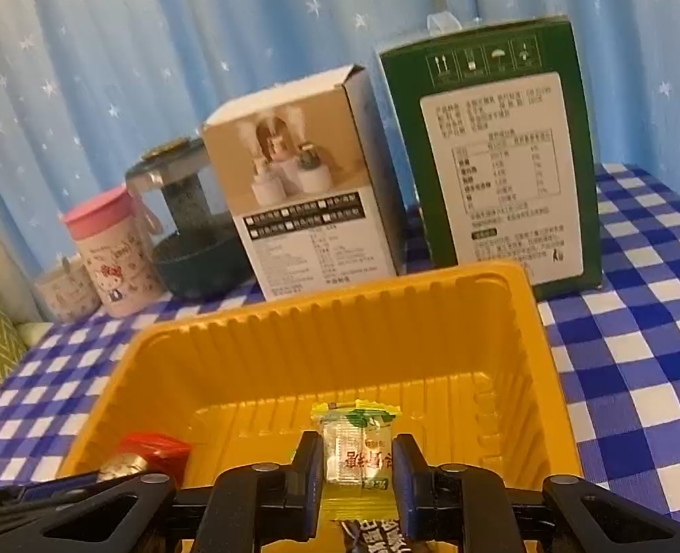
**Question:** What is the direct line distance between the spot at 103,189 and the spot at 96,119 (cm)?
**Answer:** Somewhere around 14.6 cm.

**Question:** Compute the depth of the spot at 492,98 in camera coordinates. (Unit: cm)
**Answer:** The spot at 492,98 sits about 29.4 cm away.

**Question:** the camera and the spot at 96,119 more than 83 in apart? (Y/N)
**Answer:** N

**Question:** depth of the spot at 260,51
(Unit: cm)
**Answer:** Approximately 68.9 cm.

